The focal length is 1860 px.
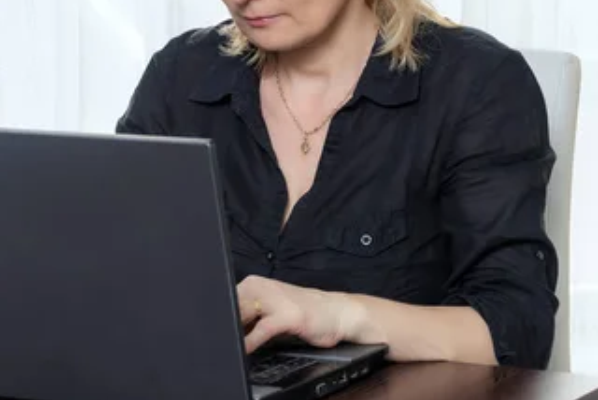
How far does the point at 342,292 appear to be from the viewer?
2.01 metres

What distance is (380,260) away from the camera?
83.7 inches

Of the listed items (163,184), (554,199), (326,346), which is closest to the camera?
(163,184)

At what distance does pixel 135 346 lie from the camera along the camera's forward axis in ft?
5.20

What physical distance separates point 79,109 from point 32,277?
148cm

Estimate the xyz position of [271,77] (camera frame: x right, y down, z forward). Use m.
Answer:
(-0.03, -0.15, 2.25)

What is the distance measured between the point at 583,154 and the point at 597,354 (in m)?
0.29

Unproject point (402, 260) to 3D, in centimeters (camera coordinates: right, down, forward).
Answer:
(12, 7, 212)

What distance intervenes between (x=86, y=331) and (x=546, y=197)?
690 millimetres

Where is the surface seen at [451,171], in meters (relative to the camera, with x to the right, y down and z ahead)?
(0.17, -0.03, 2.10)

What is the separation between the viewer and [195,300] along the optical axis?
1.54 m

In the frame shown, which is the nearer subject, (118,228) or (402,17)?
(118,228)

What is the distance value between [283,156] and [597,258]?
2.25 ft

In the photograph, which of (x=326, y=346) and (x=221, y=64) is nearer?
(x=326, y=346)

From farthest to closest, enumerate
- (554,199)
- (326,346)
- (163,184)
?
1. (554,199)
2. (326,346)
3. (163,184)

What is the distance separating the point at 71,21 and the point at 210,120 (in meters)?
0.83

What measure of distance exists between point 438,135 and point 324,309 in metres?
0.41

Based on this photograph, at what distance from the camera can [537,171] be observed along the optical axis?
205 cm

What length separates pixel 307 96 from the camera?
2.22m

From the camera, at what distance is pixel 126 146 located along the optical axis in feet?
4.93

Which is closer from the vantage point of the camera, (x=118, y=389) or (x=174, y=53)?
(x=118, y=389)

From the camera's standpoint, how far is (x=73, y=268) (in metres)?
1.57

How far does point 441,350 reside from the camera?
184 cm
